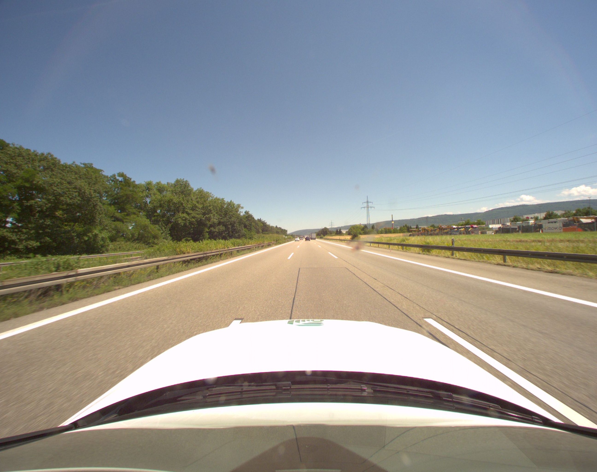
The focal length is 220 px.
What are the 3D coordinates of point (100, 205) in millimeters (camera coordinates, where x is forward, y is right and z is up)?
(30322, -27481, 3958)

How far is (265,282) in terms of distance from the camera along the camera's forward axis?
7630 millimetres

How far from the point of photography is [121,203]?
43.5 metres

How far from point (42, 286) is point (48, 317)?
171 cm

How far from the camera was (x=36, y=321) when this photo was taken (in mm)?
4274

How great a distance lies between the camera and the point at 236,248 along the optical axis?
20398 millimetres

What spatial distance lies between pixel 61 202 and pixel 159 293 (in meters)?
31.8

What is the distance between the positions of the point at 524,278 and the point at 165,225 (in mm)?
65144

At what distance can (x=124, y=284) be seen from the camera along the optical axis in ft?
24.1

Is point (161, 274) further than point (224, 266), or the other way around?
point (224, 266)

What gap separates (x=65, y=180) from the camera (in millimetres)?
27238

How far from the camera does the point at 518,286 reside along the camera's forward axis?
668 cm

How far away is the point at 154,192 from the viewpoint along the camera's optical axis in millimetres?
63075

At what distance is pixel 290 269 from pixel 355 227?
53.8 m

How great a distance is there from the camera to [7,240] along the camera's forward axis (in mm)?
25083

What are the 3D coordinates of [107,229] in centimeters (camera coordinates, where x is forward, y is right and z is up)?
(3414, -2980, 73)

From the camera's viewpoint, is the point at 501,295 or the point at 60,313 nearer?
the point at 60,313

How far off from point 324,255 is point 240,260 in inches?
275

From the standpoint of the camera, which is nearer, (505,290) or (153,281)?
(505,290)

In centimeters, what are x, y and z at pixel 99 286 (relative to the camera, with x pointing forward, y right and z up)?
(742, -675, -169)

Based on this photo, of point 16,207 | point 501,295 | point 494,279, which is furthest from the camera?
point 16,207

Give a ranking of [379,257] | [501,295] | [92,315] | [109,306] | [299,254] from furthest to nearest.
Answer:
[299,254]
[379,257]
[501,295]
[109,306]
[92,315]

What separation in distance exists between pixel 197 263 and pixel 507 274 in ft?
49.4
